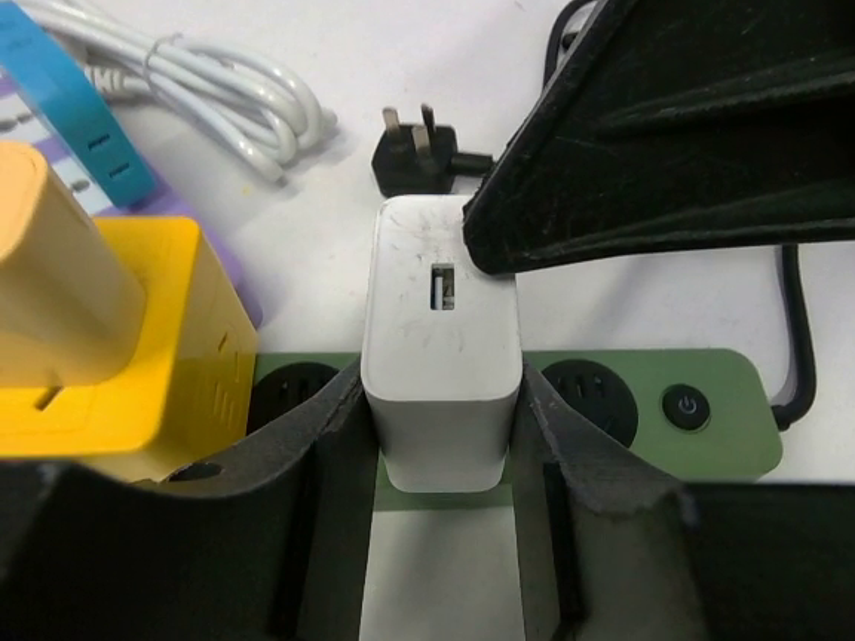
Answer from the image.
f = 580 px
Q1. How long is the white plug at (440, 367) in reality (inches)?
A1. 3.0 inches.

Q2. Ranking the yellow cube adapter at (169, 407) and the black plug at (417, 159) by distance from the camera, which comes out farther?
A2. The black plug.

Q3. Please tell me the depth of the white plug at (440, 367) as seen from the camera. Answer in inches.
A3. 4.4 inches.

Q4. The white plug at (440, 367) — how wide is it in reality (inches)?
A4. 1.2 inches.

